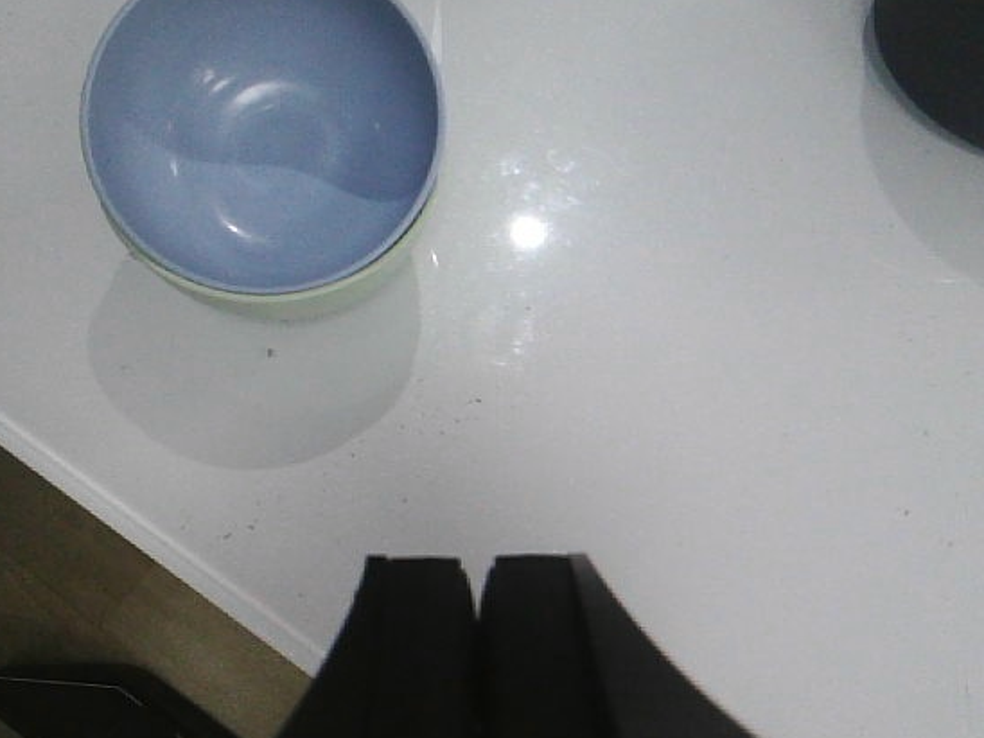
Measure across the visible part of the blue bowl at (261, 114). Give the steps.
Actual size ≈ 13.3 cm
Opposite edges: (83, 137), (440, 137)
Size in pixels = 440 - 83 = 357 px
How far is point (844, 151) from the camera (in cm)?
43.6
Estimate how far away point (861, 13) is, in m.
0.473
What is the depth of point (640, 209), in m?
0.417
